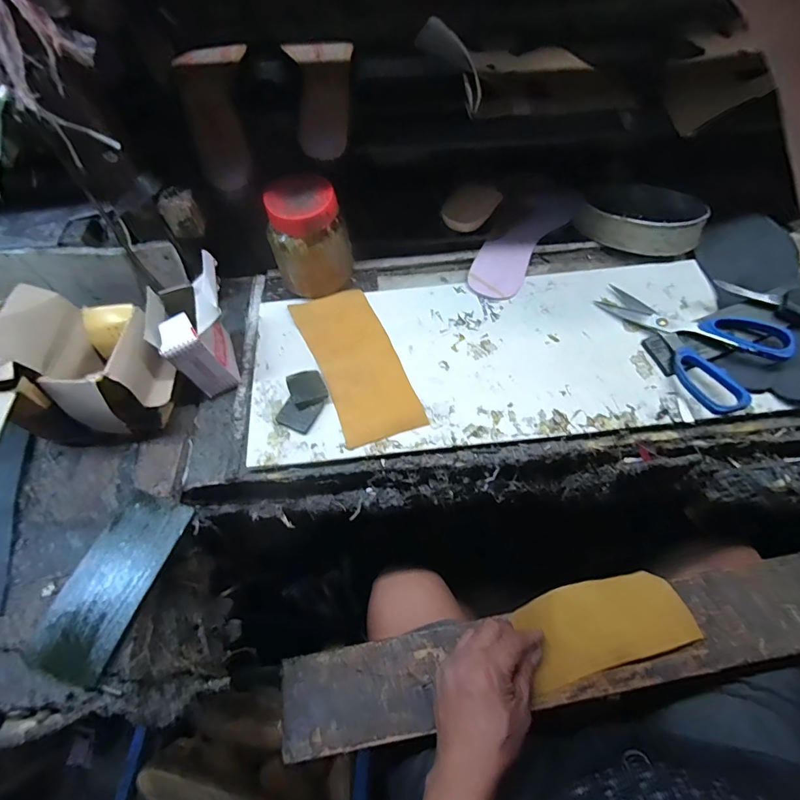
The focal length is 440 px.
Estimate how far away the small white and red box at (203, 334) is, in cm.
43.1
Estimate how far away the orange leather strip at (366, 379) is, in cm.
46.6
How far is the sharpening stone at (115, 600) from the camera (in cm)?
37.6
